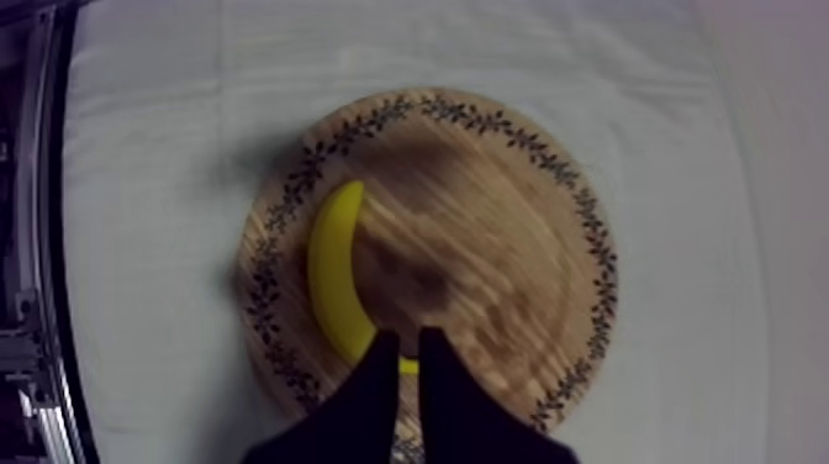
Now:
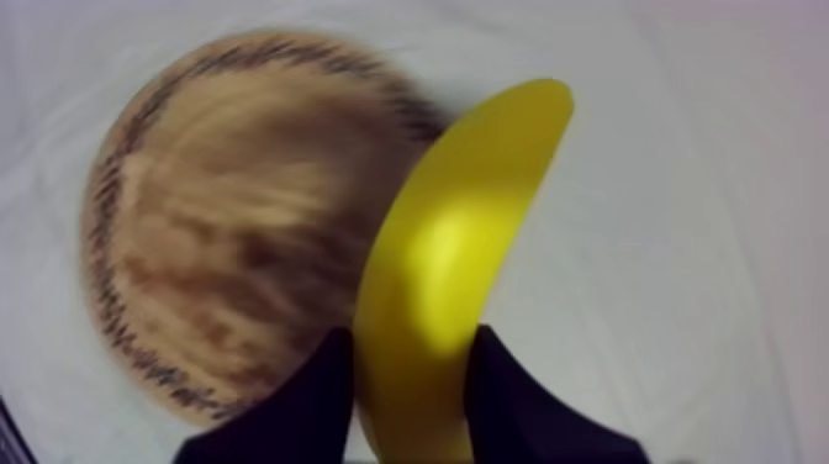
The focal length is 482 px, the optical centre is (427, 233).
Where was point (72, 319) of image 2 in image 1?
[205, 282]
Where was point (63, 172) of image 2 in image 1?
[256, 132]
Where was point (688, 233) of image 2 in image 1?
[737, 395]
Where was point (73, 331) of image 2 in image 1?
[201, 294]
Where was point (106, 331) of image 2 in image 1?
[245, 311]
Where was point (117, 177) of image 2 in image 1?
[319, 167]
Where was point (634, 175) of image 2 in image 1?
[719, 337]
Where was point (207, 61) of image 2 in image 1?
[447, 103]
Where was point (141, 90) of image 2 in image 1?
[373, 97]
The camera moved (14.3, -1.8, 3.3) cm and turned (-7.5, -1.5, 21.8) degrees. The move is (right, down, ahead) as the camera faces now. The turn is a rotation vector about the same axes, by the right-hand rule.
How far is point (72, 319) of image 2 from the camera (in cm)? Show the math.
Same point in image 1: (205, 282)
Lens distortion: too large to triangulate
Depth: about 29.6 cm
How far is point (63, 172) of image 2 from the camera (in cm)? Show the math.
Same point in image 1: (256, 132)
Lens distortion: too large to triangulate
Depth: about 29.8 cm
